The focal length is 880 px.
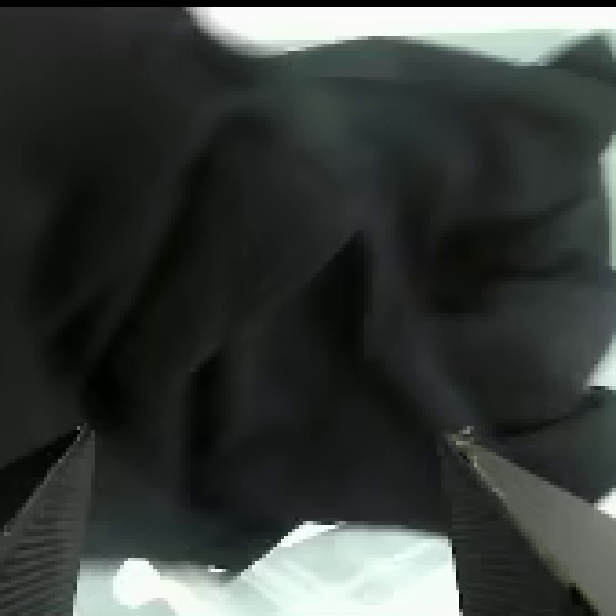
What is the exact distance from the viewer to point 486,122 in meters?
0.408

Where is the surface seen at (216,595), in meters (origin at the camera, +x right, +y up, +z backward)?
(-0.038, -0.119, -0.357)

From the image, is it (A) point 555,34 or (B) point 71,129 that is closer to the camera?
(B) point 71,129

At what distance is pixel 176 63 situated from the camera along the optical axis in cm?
31.4

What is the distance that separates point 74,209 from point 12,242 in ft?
0.079

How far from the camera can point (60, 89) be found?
0.954ft

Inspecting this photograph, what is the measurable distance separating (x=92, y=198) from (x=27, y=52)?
2.04 inches

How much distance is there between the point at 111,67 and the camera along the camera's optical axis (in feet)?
0.984

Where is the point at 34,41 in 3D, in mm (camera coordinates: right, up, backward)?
(-89, 86, -283)

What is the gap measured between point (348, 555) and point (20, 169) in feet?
0.738

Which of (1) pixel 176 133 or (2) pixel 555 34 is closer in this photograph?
(1) pixel 176 133

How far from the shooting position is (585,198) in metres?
0.442

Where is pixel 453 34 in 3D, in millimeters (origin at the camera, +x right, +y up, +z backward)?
(65, 122, -396)

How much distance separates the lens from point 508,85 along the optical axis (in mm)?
414

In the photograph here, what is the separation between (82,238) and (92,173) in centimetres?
2.3

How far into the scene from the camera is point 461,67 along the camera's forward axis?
39.8cm

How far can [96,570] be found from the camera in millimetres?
321

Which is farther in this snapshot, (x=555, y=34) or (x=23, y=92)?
(x=555, y=34)

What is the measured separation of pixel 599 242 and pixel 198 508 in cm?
24.7

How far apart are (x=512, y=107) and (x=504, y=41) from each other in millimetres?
31

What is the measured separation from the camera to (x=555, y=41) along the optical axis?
1.433ft
